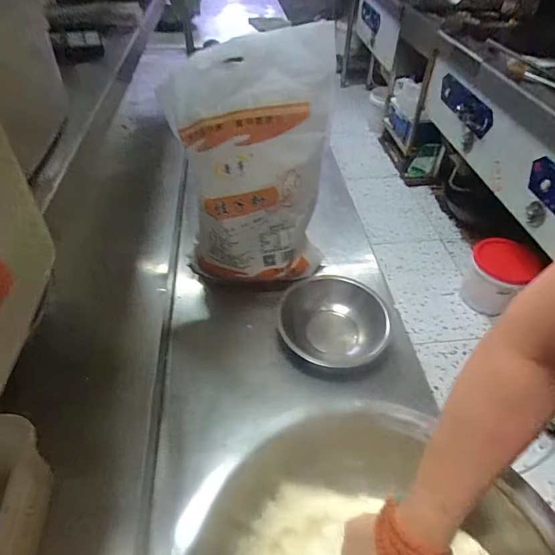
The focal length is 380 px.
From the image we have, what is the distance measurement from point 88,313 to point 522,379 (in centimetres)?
79.6

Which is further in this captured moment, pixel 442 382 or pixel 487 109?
pixel 487 109

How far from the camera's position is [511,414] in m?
0.296

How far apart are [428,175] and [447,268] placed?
0.754 metres

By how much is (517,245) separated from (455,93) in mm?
736

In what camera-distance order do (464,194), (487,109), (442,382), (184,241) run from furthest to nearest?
(464,194) > (487,109) > (442,382) > (184,241)

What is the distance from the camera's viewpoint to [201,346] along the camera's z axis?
2.151 feet

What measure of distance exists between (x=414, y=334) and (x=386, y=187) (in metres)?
1.082

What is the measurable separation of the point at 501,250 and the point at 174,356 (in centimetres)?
143.4

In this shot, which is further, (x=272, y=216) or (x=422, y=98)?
(x=422, y=98)

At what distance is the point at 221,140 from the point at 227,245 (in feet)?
0.539

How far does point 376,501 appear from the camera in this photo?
44.0 centimetres

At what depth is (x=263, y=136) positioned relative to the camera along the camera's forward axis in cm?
57.3

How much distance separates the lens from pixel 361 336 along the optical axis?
61.6 centimetres

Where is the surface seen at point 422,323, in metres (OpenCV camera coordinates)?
(0.612, 0.197, 1.612)

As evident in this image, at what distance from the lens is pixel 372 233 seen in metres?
2.068

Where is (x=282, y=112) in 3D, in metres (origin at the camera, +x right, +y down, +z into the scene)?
(0.007, -0.241, 0.555)

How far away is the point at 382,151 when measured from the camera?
2.694m

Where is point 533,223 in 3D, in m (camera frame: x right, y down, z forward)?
(0.868, -0.185, 1.294)

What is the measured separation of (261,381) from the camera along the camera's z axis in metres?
0.597

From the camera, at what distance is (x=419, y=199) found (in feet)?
7.425

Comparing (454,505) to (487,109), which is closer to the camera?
(454,505)

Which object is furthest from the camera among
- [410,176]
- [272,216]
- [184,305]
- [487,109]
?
[410,176]
